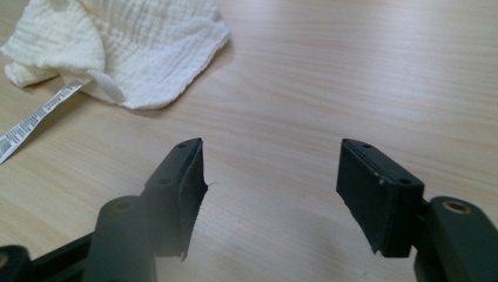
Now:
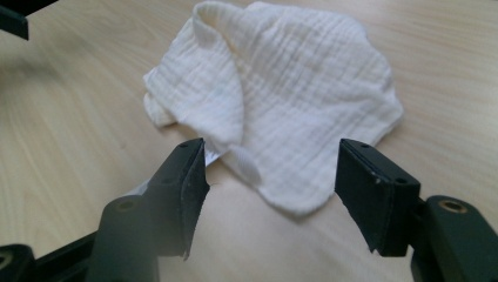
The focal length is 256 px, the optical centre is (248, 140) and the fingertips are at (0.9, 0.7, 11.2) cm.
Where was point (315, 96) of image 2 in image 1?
[167, 37]
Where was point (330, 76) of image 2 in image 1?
[175, 20]
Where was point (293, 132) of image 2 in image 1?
[151, 63]
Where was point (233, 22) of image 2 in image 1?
out of view
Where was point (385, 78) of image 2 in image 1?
[213, 11]
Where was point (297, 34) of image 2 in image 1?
out of view
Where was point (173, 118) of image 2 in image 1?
[37, 74]
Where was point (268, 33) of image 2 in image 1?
out of view
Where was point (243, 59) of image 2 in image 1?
[100, 18]
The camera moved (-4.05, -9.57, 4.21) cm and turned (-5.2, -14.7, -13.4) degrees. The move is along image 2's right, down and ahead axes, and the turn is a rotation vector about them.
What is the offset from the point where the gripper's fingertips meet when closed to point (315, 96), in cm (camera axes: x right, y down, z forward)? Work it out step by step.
Match in image 1: (167, 37)
Lens distortion: small
Without the rotation = (167, 37) rotated by (5.2, 14.7, 13.4) degrees = (261, 4)
Parallax in y = 4 - 96 = -92 px
Pixels from centre = 4 - 140 = -136 px
Depth = (focal length * move down - pixels from centre * move ahead) / parallax = (256 * (-9.57) - (-136) * 4.21) / (-92) = (-2449.92 - (-572.56)) / (-92) = -1877.36 / (-92) = 20.4 cm
Right of the camera = (x - centre x) * depth / focal length = (315 - 248) * 20.4 / 256 = 5.3 cm
Down from the camera = (y - centre y) * depth / focal length = (96 - 140) * 20.4 / 256 = -3.5 cm
Offset = (right, down, depth) - fingertips = (5.3, -3.5, 20.4) - (0.9, 0.7, 11.2) = (4.4, -4.2, 9.2) cm
Would closing now pinch that exact spot? no
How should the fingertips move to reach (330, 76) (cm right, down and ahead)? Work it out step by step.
Match in image 1: (175, 20)
Lens distortion: small
Without the rotation = (175, 20) rotated by (5.2, 14.7, 13.4) degrees = (273, -13)
Parallax in y = -13 - 76 = -89 px
Pixels from centre = -13 - 140 = -153 px
Depth = (focal length * move down - pixels from centre * move ahead) / parallax = (256 * (-9.57) - (-153) * 4.21) / (-89) = (-2449.92 - (-644.13)) / (-89) = -1805.79 / (-89) = 20.3 cm
Right of the camera = (x - centre x) * depth / focal length = (330 - 248) * 20.3 / 256 = 6.5 cm
Down from the camera = (y - centre y) * depth / focal length = (76 - 140) * 20.3 / 256 = -5.1 cm
Offset = (right, down, depth) - fingertips = (6.5, -5.1, 20.3) - (0.9, 0.7, 11.2) = (5.6, -5.8, 9.1) cm
Would closing now pinch that exact spot? no
